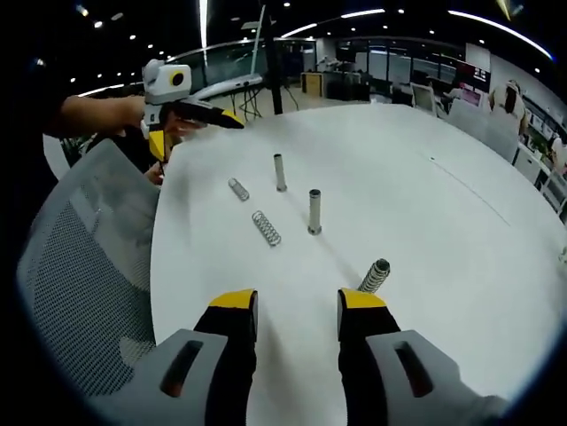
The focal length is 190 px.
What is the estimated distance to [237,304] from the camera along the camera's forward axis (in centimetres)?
8.6

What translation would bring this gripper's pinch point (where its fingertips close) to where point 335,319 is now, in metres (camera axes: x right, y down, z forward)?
(0.035, 0.036, 0.019)

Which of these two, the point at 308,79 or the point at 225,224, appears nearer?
the point at 225,224

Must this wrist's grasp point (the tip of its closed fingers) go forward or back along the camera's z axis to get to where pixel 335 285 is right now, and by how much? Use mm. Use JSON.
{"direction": "forward", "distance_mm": 44}

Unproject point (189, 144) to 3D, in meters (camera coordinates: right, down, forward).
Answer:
(-0.324, -0.205, 0.509)

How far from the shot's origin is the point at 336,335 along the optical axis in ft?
0.44

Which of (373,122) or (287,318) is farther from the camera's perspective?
(373,122)

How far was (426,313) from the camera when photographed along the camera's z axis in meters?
0.13

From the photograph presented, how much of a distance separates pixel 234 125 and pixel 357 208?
236 millimetres

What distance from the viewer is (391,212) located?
9.23 inches

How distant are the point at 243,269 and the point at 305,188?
15.4 cm

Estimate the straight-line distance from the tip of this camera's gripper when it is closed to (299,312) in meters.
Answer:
0.04

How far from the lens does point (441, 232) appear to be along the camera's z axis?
19.8cm

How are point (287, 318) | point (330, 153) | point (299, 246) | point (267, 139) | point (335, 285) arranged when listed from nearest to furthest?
point (287, 318), point (335, 285), point (299, 246), point (330, 153), point (267, 139)

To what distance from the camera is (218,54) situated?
371.6cm

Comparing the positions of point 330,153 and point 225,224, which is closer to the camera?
point 225,224

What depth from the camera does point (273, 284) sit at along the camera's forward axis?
17.5 centimetres

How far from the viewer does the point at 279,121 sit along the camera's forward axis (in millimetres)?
567

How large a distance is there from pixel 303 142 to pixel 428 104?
2.20 meters

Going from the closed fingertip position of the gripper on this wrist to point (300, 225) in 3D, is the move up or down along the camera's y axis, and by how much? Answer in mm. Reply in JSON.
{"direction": "up", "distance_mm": 41}

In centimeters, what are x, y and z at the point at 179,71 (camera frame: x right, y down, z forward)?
(-16.3, -20.0, 18.1)

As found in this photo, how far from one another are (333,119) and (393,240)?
0.48m

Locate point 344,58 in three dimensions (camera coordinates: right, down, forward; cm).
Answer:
(144.6, -410.4, 375.4)

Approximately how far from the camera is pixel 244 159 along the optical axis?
1.237ft

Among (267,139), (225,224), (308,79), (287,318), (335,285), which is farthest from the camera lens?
(308,79)

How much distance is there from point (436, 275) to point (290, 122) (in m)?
0.55

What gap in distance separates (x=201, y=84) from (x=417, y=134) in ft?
19.05
